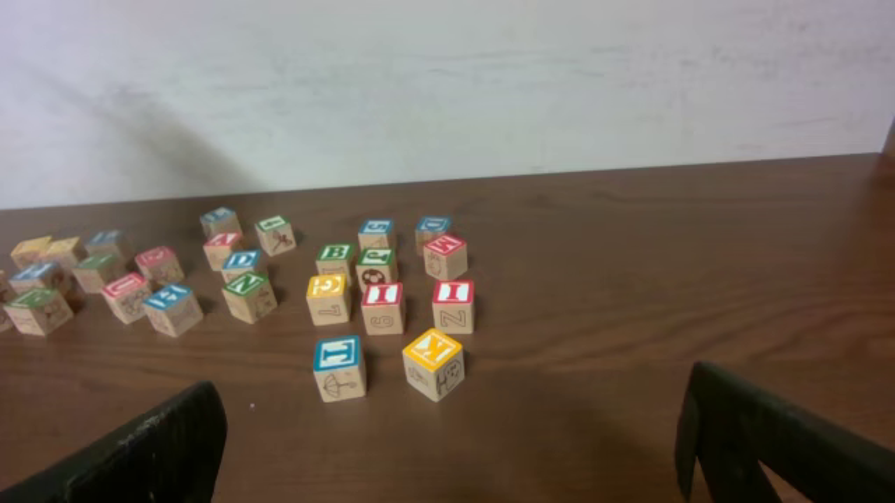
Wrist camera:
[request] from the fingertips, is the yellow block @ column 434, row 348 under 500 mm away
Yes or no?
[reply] Yes.
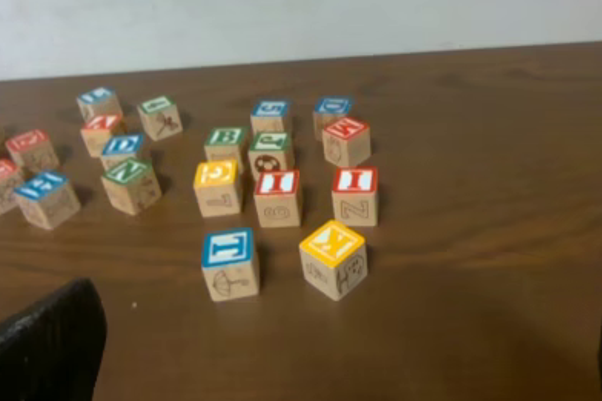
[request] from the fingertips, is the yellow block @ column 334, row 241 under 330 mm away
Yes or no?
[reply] Yes.
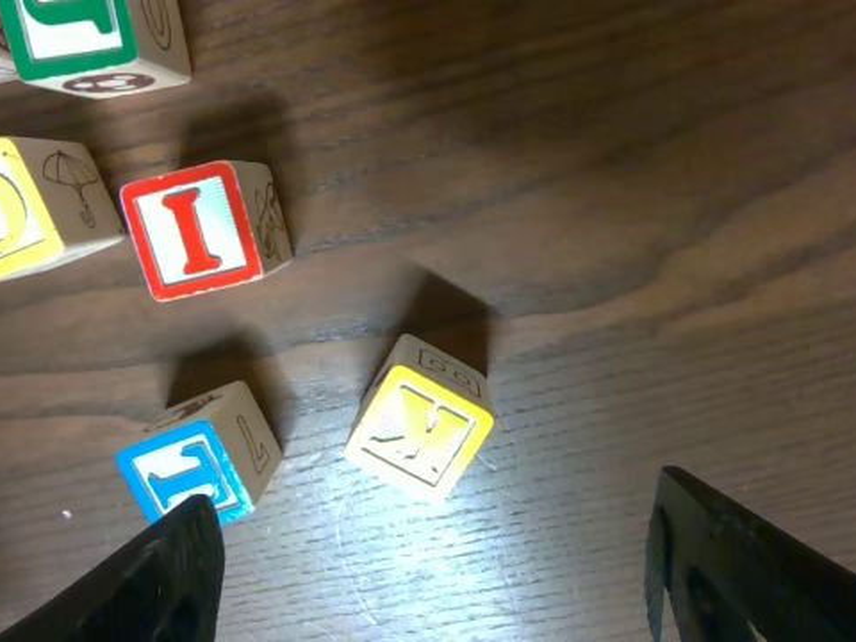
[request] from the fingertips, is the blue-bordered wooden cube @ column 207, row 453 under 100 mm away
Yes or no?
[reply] Yes.
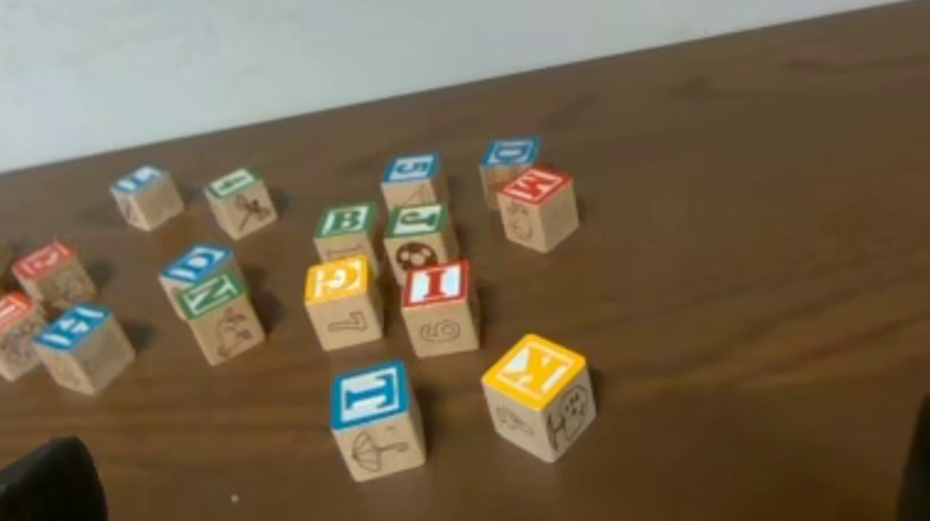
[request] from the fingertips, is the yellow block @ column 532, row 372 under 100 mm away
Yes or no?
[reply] No.
